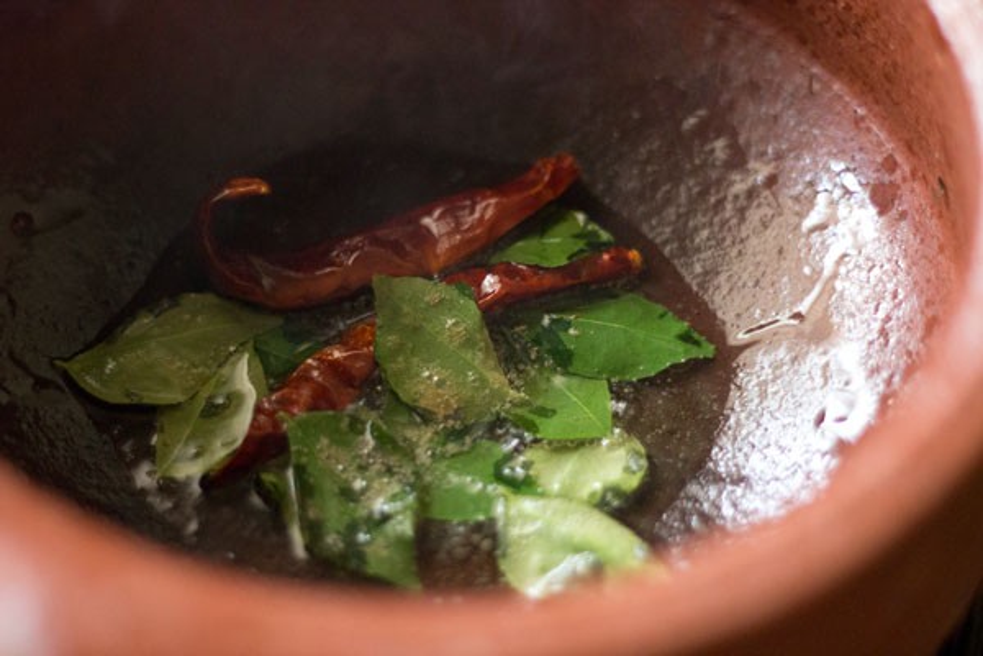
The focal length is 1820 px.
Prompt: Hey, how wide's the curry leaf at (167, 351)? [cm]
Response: About 1.6 cm across.

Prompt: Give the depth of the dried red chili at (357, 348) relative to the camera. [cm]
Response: Somewhere near 30.1 cm.

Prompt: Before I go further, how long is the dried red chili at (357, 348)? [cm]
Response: 8.0 cm or so.

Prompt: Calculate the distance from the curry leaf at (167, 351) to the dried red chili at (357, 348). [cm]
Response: Best guess: 3.1 cm.

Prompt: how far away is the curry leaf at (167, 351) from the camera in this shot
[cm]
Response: Approximately 29.9 cm.

